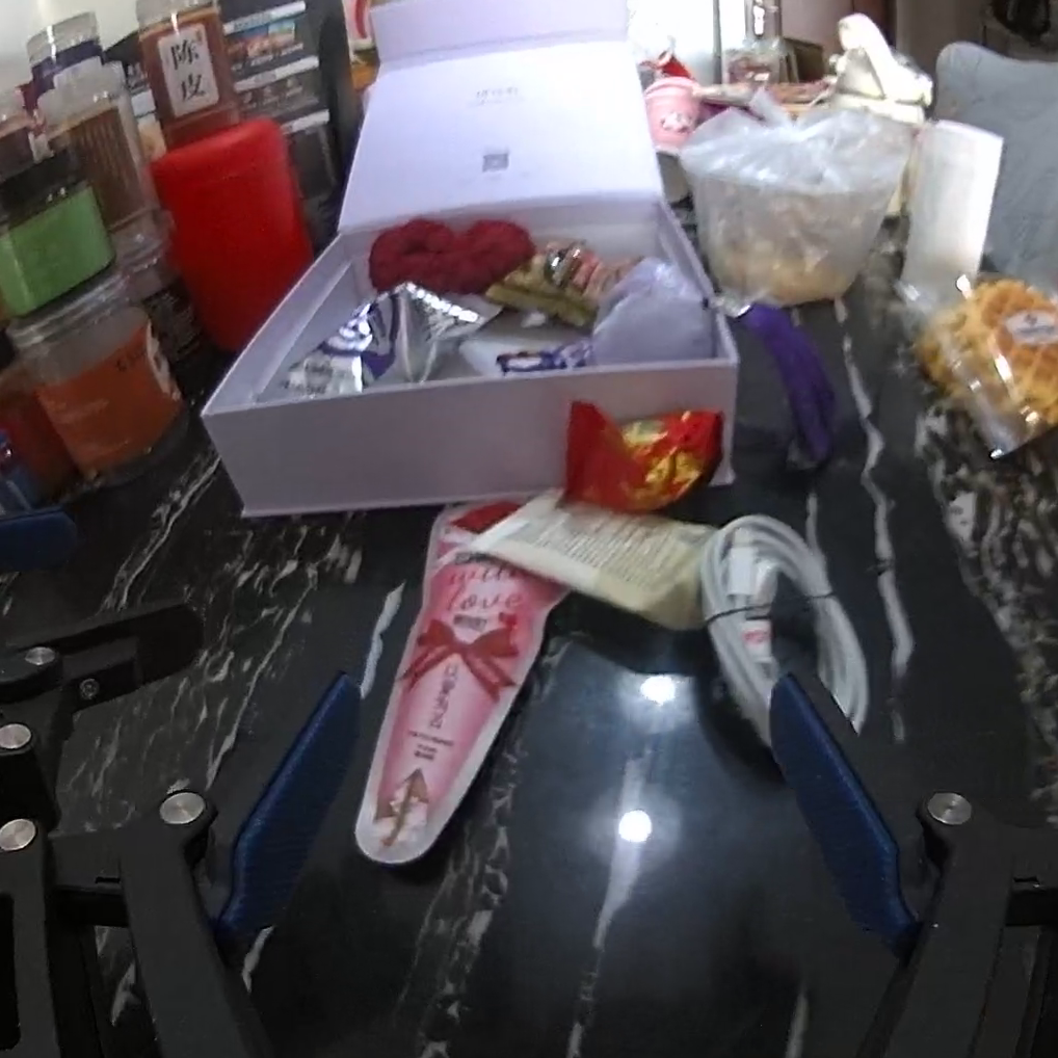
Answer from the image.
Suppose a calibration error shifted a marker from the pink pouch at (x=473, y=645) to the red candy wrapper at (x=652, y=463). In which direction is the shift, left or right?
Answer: right
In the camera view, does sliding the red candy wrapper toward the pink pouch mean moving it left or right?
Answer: left
